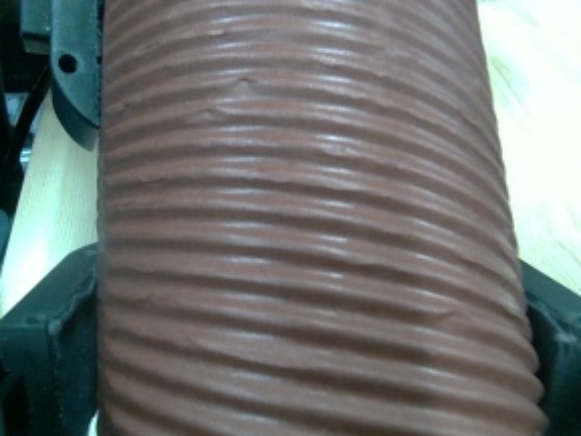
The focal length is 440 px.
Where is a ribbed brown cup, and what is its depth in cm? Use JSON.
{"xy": [317, 358], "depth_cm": 5.0}
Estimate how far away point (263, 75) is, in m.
0.057
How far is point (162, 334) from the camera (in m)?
0.056
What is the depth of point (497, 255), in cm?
6.3
